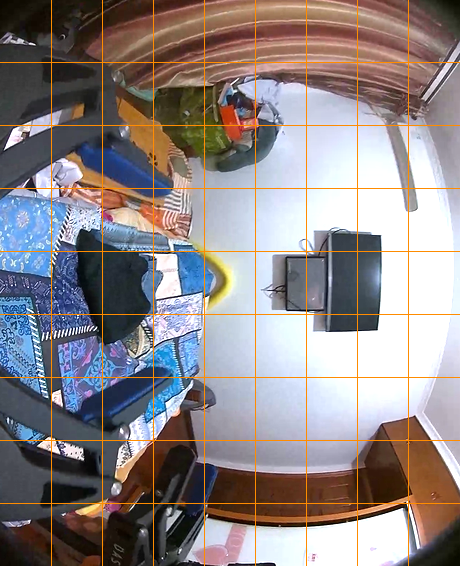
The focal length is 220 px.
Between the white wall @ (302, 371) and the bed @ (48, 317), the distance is 1.76 m.
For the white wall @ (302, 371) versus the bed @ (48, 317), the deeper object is the white wall.
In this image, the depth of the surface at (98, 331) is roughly 0.41 m.
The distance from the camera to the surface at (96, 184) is 0.48 m.
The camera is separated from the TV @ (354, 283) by 1.42 m.
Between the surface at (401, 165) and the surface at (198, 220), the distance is 1.82 m.
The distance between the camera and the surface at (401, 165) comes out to 1.25 m.
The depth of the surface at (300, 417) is 1.69 m.
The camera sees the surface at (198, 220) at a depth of 1.72 m.
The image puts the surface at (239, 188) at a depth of 1.62 m.
